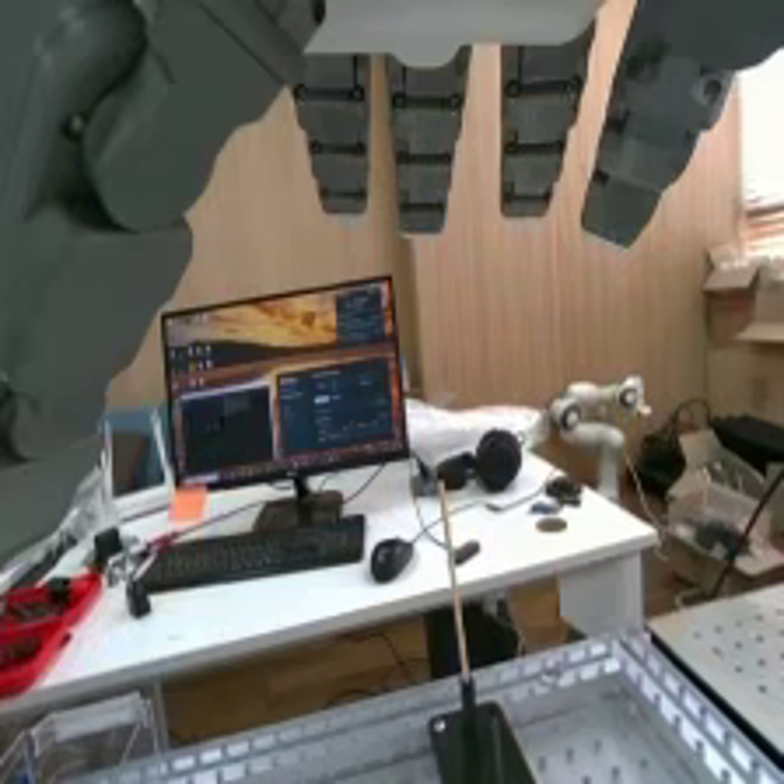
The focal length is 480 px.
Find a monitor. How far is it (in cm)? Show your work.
Location: (299, 386)
Endpoints: (171, 405), (399, 368)
Size in the image = sqrt((399 - 171)**2 + (405 - 368)**2) = 231 px
Physical size ~ 52.8 cm
Depth = focal length * physical size / size in the image = 480 * 52.8 / 231 = 109.7 cm
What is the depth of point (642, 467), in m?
3.025
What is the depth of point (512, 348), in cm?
274.3
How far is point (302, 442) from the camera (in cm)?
110.2
